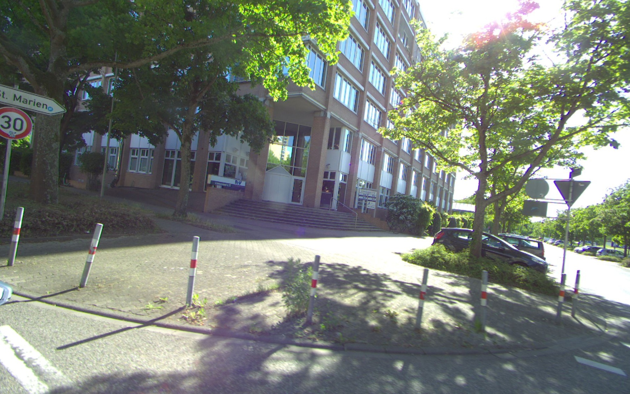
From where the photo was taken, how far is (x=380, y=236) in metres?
20.6

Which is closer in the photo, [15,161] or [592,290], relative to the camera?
[592,290]

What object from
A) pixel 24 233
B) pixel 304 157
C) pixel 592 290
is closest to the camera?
pixel 24 233

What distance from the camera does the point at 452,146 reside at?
13.3m

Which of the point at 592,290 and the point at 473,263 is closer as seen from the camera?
the point at 473,263

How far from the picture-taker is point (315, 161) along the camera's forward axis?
73.9ft

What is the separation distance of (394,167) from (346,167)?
11690 mm

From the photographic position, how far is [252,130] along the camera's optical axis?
44.0 ft

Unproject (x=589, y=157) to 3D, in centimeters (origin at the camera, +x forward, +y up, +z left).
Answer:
(1654, 235, -1395)

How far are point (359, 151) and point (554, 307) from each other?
21.2 meters

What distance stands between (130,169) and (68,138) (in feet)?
38.3

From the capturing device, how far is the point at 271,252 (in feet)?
27.5

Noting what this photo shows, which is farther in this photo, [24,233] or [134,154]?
[134,154]

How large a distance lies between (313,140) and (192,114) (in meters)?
11.0

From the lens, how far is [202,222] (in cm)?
1264

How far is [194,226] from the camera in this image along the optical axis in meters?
11.4

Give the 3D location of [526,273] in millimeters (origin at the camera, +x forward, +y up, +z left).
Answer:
(9681, -1943, -6279)

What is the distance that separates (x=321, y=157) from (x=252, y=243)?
45.6 ft

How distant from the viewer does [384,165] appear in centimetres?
3388

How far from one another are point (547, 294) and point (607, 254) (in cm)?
4734

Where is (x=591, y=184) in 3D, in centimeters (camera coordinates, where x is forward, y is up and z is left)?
(866, 56, -735)

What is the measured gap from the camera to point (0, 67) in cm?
1461

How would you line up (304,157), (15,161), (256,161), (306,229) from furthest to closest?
(15,161)
(304,157)
(256,161)
(306,229)
